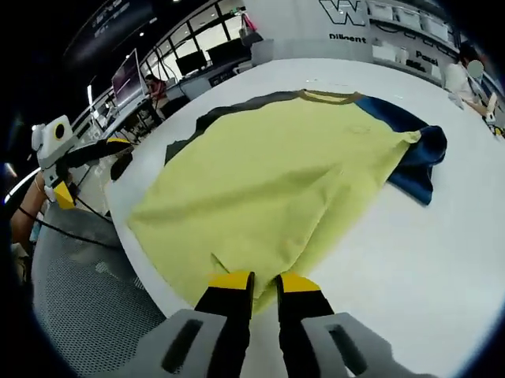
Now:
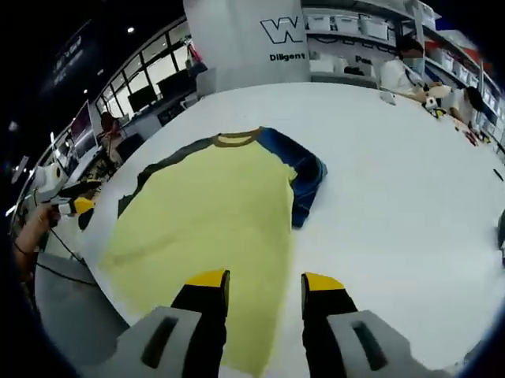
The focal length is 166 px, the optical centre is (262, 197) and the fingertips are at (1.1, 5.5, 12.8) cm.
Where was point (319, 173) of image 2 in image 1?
[444, 145]
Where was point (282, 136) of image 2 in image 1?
[390, 105]
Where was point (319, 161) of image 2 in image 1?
[442, 135]
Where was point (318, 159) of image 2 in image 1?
[442, 133]
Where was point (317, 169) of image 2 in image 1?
[443, 141]
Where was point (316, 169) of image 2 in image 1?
[442, 141]
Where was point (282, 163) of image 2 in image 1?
[392, 131]
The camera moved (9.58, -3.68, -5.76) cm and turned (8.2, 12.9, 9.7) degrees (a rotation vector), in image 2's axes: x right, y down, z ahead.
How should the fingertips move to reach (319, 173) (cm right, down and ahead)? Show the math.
Match in image 1: (444, 145)
Lens distortion: too large to triangulate
Depth ≈ 20.0 cm
Right of the camera ≈ 7.1 cm
Down from the camera ≈ -3.0 cm
Offset = (right, down, depth) - fingertips = (7.1, -3.0, 20.0) - (1.1, 5.5, 12.8) = (6.0, -8.5, 7.2) cm
Is that point where the fingertips would close? no
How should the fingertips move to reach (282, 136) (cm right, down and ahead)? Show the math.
Match in image 1: (390, 105)
Lens distortion: too large to triangulate
Depth ≈ 31.4 cm
Right of the camera ≈ 4.1 cm
Down from the camera ≈ -12.1 cm
Offset = (right, down, depth) - fingertips = (4.1, -12.1, 31.4) - (1.1, 5.5, 12.8) = (3.0, -17.6, 18.6) cm
Is that point where the fingertips would close? no
